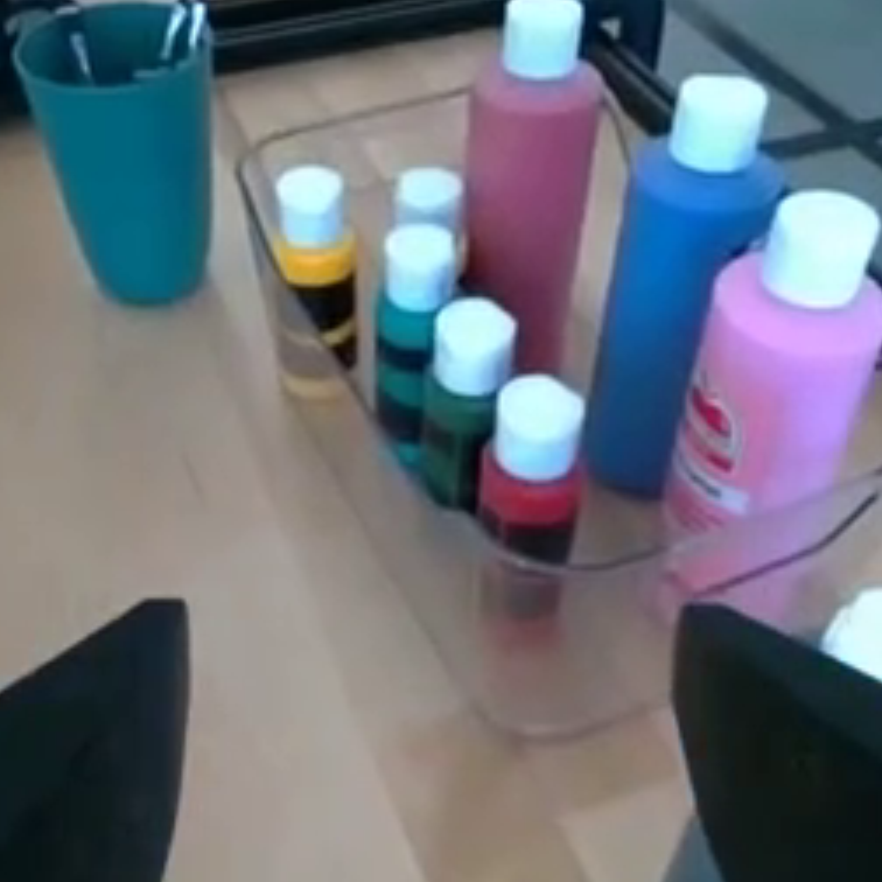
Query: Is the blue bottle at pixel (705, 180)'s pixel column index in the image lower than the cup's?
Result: no
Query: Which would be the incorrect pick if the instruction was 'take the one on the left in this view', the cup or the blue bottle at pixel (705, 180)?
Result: the blue bottle
